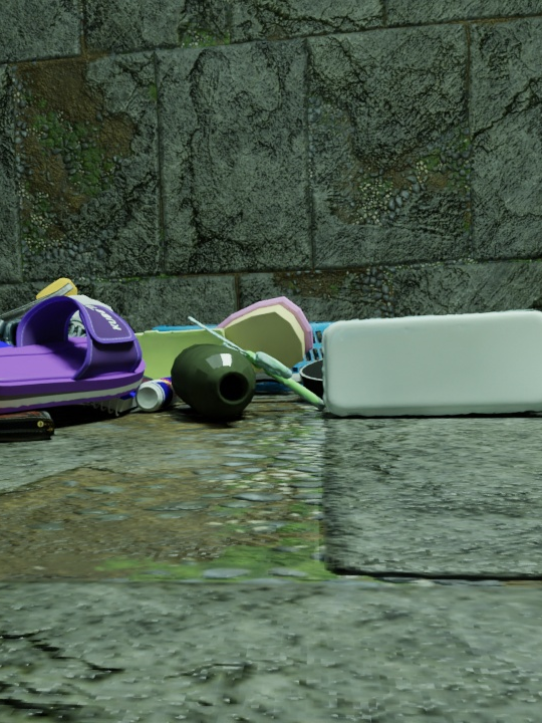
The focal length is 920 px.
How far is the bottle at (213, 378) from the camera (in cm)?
92.1
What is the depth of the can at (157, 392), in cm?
102.5
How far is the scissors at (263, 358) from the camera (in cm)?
94.6
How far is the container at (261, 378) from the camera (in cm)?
138.7
